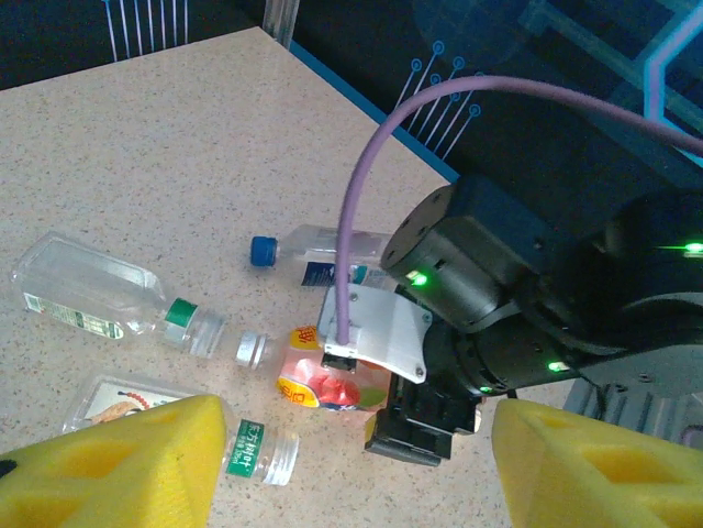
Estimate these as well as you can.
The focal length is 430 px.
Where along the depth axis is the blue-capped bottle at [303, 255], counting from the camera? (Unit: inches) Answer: Roughly 16.7 in.
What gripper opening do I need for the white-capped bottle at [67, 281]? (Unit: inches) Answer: Roughly 2.5 in.
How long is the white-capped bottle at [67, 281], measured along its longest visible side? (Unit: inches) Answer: Roughly 6.4 in.
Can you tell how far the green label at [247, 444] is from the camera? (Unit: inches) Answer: Roughly 12.3 in.
